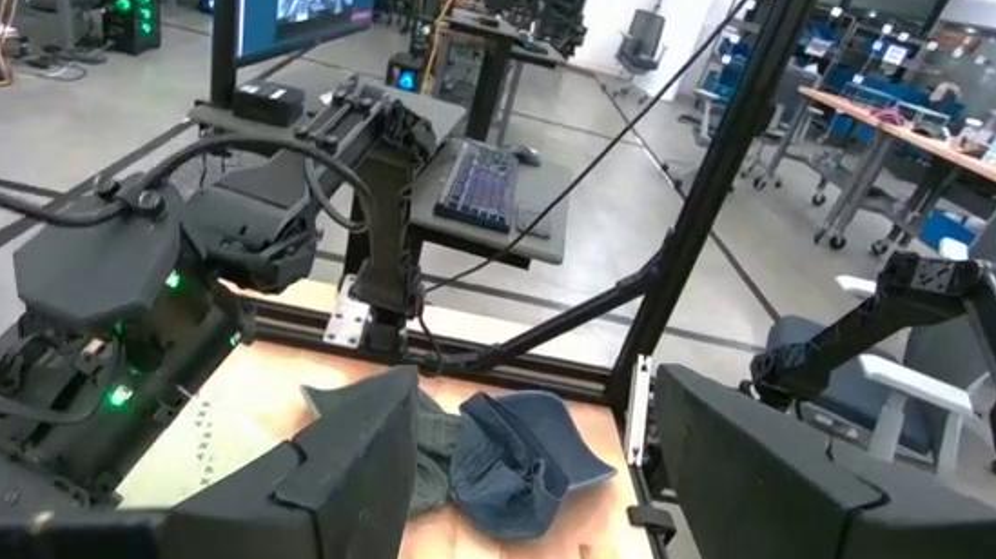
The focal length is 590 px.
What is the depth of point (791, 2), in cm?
61.6
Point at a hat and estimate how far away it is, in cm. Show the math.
Location: (525, 463)
Endpoints: (466, 401), (557, 511)
Apparent size = sqrt((557 - 466)**2 + (511 - 401)**2) = 143 px
True size ~ 17.1 cm
Depth = focal length * true size / apparent size = 590 * 17.1 / 143 = 70.6 cm
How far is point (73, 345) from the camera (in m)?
0.307
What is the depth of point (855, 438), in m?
1.649
